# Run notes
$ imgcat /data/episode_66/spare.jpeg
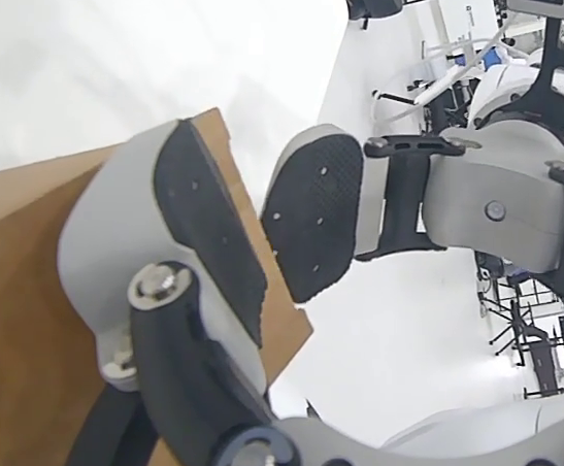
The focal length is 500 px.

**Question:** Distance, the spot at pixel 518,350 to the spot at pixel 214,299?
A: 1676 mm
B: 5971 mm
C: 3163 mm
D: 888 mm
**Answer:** B

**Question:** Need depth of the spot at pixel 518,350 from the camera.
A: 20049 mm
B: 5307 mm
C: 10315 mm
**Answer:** B

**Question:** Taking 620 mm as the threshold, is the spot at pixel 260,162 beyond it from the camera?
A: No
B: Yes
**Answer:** A

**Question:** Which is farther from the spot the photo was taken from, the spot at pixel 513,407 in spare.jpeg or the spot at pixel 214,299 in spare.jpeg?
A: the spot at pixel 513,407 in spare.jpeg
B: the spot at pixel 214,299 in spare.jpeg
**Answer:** A

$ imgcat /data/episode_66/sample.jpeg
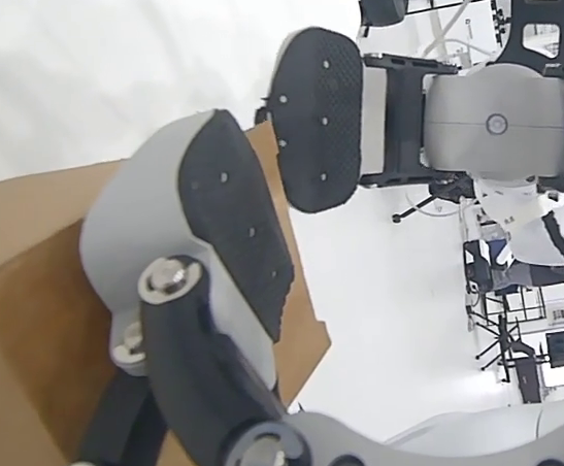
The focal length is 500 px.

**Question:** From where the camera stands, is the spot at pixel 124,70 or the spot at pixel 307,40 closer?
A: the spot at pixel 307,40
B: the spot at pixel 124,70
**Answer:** A

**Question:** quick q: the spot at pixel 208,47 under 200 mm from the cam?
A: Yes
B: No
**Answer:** B

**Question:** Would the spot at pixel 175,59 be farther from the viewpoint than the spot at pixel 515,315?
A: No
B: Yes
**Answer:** A

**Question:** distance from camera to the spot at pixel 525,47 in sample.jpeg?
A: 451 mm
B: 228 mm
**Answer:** B

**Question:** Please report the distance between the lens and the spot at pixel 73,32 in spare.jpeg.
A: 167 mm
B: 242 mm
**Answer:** B

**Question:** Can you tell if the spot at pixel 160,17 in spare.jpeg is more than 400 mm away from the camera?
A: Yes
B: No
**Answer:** B

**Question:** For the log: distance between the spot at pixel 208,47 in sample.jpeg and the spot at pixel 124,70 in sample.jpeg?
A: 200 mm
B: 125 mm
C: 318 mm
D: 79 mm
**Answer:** D

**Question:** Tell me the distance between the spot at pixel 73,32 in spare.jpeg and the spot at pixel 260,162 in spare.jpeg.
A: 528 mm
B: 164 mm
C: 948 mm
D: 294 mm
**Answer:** B

